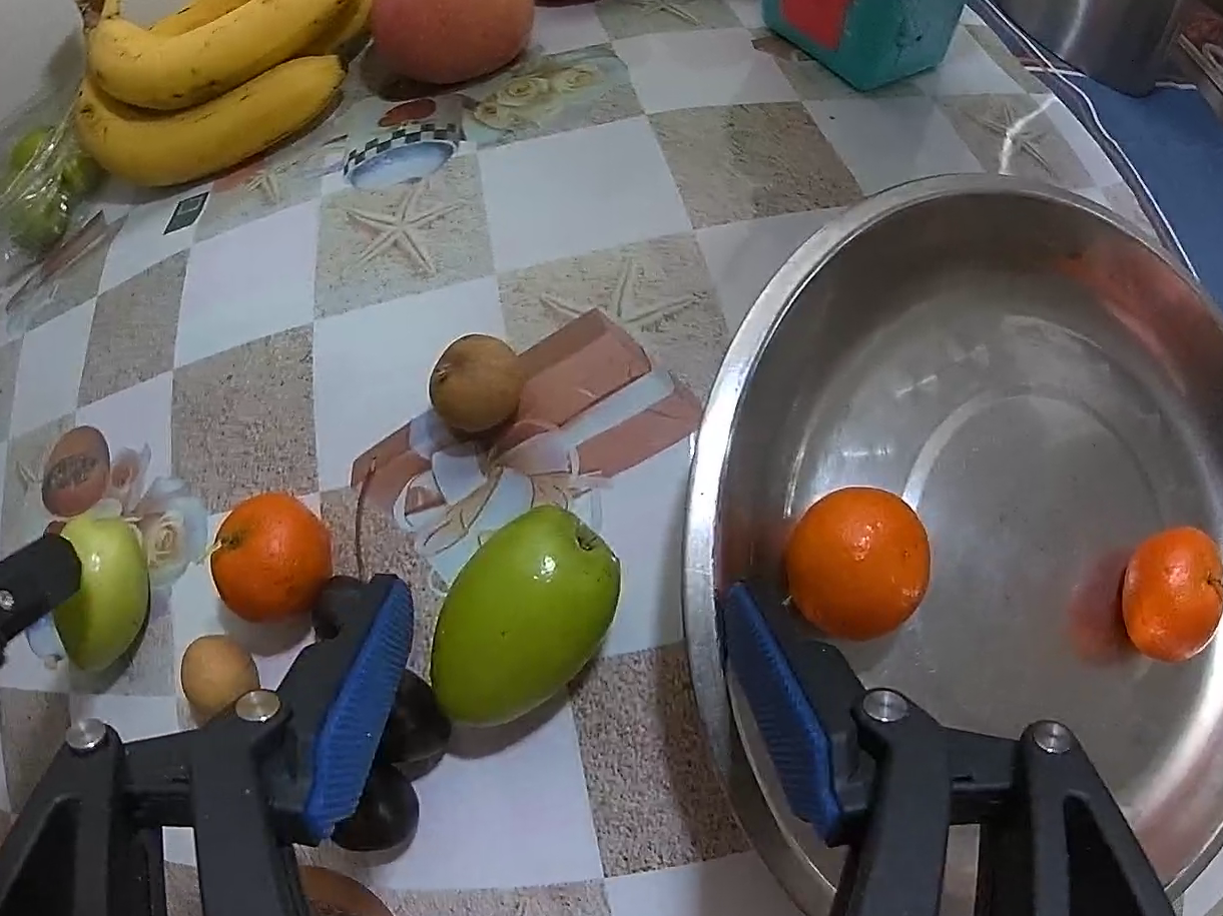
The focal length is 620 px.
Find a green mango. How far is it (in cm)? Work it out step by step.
Location: (530, 605)
Opposite edges: (459, 573), (578, 670)
Size in pixels = sqrt((578 - 459)**2 + (670 - 573)**2) = 154 px
True size ~ 3.5 cm
Distance from the camera = focal length * true size / size in pixels = 620 * 3.5 / 154 = 14.1 cm
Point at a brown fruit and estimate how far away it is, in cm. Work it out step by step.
Location: (475, 387)
Opposite edges: (442, 418), (511, 349)
Size in pixels = sqrt((511 - 442)**2 + (418 - 349)**2) = 98 px
True size ~ 2.7 cm
Distance from the camera = focal length * true size / size in pixels = 620 * 2.7 / 98 = 17.1 cm
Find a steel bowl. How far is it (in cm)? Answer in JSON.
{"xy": [976, 347], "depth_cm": 16.5}
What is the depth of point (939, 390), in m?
0.16
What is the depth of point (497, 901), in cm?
13.1
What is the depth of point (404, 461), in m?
0.18
